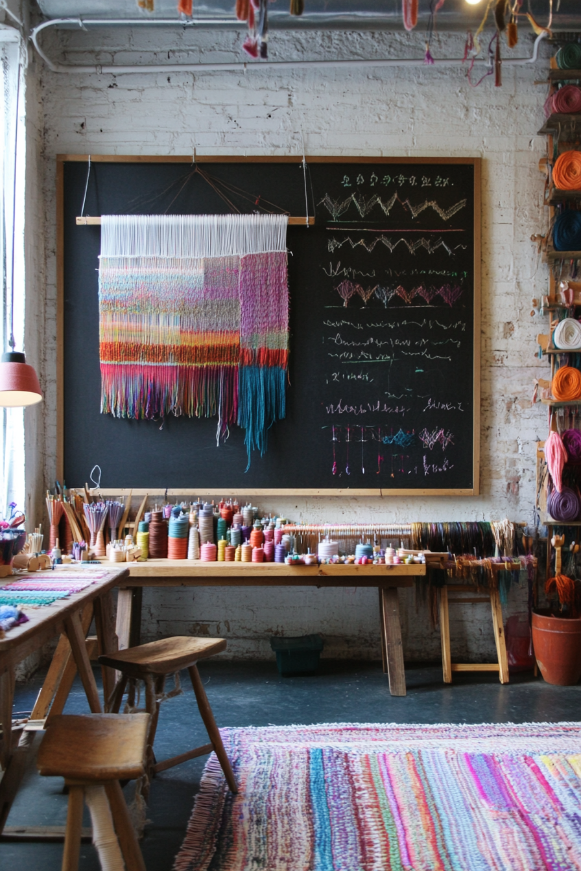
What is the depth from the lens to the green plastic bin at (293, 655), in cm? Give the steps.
Edge pixels: (270, 645), (323, 645)
True size across the line of sight ~ 31.3 cm
Size in pixels = 323 - 270 = 53 px
Focal length ~ 710 px
Distance = focal length * true size / size in pixels = 710 * 31.3 / 53 = 419.3 cm
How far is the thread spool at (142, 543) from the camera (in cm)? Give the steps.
Edge pixels: (142, 520), (142, 560)
True size across the line of sight ~ 23.9 cm
Size in pixels = 560 - 520 = 40 px
Distance = focal length * true size / size in pixels = 710 * 23.9 / 40 = 424.2 cm
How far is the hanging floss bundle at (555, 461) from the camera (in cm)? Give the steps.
Edge pixels: (546, 440), (561, 492)
True size across the line of sight ~ 32.5 cm
Size in pixels = sqrt((561 - 546)**2 + (492 - 440)**2) = 54 px
Distance = focal length * true size / size in pixels = 710 * 32.5 / 54 = 427.3 cm
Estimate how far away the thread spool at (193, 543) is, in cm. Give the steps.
Edge pixels: (193, 523), (193, 559)
True size across the line of sight ~ 21.5 cm
Size in pixels = 559 - 523 = 36 px
Distance = focal length * true size / size in pixels = 710 * 21.5 / 36 = 424.0 cm
